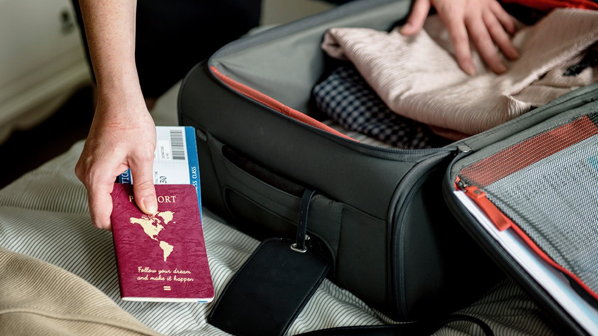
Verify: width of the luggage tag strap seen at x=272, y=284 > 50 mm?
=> Yes
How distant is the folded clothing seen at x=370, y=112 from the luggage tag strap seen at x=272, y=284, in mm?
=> Roughly 294 mm
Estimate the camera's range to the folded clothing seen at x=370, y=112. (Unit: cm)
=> Roughly 107.8 cm
